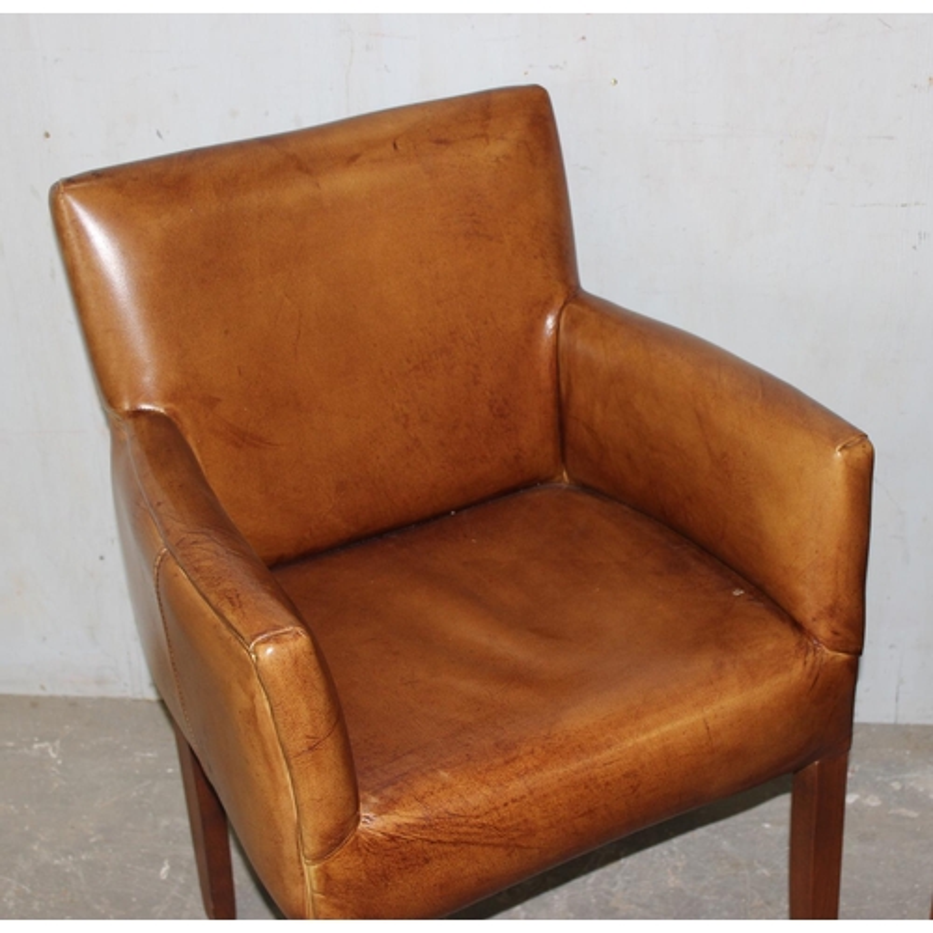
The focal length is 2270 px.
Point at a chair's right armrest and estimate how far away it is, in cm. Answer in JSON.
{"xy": [232, 650], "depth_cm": 181.6}
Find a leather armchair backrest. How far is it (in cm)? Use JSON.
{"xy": [340, 312], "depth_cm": 219.6}
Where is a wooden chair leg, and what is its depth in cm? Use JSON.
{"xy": [208, 835], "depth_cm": 230.3}
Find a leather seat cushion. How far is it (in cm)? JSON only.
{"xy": [543, 693], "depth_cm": 200.3}
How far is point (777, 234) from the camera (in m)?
2.420
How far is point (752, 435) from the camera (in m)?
2.075
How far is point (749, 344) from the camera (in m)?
2.482
